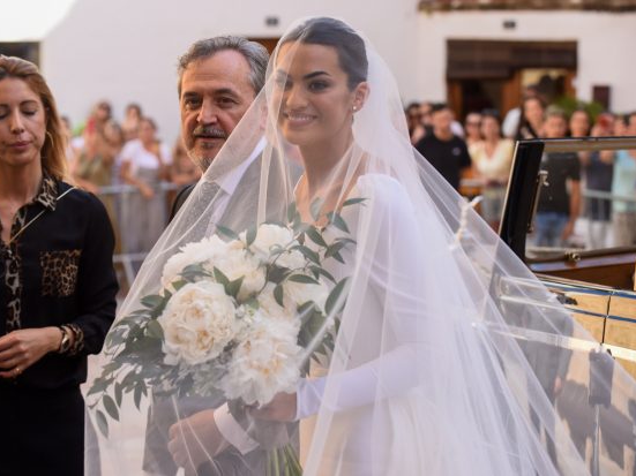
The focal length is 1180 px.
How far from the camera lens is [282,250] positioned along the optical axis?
272 centimetres

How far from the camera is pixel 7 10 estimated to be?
1618cm

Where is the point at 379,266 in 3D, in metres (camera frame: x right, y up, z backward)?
(0.14, -0.07, -2.74)

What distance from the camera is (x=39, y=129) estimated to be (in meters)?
3.71

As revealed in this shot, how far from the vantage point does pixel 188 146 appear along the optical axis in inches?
141

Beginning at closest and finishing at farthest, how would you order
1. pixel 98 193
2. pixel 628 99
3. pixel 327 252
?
pixel 327 252 → pixel 98 193 → pixel 628 99

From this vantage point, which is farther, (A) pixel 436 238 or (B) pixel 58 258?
(B) pixel 58 258

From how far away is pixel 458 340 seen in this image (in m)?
2.88

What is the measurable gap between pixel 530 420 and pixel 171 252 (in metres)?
1.03

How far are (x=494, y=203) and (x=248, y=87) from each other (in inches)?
388

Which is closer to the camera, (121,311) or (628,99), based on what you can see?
(121,311)

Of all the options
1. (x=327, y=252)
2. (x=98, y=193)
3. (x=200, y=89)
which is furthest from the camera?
(x=98, y=193)

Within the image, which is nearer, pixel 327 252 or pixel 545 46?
pixel 327 252

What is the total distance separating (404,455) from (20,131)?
1.66 m

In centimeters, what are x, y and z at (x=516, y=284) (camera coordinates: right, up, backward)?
(58, -13, -343)

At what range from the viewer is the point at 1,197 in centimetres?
368

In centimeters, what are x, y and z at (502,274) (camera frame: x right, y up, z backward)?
(53, -11, -341)

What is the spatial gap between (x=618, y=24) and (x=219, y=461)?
19350 millimetres

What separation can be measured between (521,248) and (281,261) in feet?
7.77

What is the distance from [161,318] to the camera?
268 cm

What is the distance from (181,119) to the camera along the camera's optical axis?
11.9 ft

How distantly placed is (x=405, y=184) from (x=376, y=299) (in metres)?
0.33

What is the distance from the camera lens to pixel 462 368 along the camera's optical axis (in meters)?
2.87
